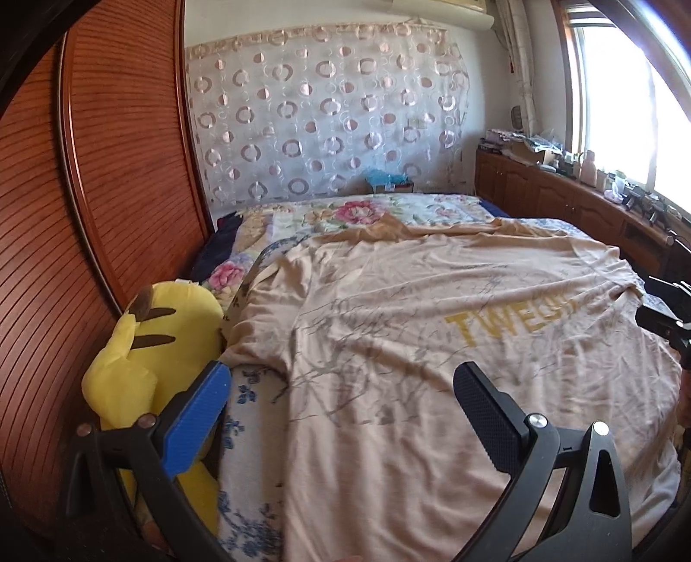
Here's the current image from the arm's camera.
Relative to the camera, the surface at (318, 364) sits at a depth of 21.1 centimetres.
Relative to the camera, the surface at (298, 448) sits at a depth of 15.0 centimetres.
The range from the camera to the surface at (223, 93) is 144.7 centimetres.
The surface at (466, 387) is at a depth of 9.3 centimetres.
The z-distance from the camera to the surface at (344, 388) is 19.2 centimetres.
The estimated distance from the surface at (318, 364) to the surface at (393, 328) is 7.9 centimetres.
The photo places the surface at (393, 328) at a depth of 24.6 centimetres.
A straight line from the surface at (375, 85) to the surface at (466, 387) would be 216.1 centimetres long.
